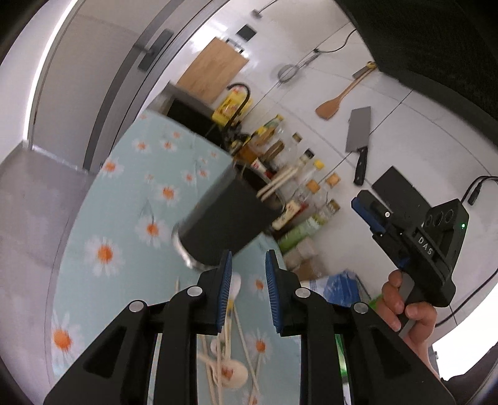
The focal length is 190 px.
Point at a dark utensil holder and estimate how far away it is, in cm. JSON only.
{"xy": [229, 215], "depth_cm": 24.9}
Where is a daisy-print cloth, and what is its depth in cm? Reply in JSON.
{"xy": [120, 258], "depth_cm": 20.8}
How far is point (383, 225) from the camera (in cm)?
17.4
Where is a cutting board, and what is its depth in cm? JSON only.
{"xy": [217, 65], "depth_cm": 84.1}
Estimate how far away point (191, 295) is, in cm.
7.4
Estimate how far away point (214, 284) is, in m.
0.09
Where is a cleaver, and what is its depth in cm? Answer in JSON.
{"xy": [358, 132], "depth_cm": 50.0}
